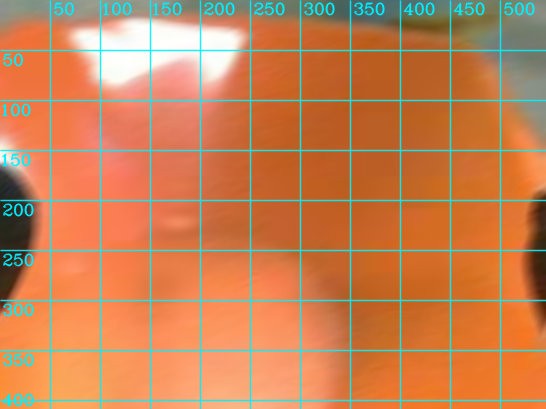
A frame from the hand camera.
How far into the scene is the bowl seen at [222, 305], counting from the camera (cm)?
Around 24.7 cm.
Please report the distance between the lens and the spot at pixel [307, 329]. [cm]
I'd say 24.0 cm.
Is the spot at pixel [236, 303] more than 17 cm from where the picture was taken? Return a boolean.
true
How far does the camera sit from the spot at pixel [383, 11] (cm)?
Approximately 32.9 cm.
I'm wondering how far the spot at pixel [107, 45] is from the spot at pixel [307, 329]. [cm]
Roughly 11.2 cm in a straight line.
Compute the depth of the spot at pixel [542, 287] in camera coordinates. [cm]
Maybe 10.1 cm.
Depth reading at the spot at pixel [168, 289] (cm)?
About 25.2 cm.
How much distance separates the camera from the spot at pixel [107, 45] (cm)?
26.5 cm from the camera.
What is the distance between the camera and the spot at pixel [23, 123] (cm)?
Its depth is about 25.7 cm.
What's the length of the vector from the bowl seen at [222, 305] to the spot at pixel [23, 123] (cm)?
Roughly 8.7 cm.
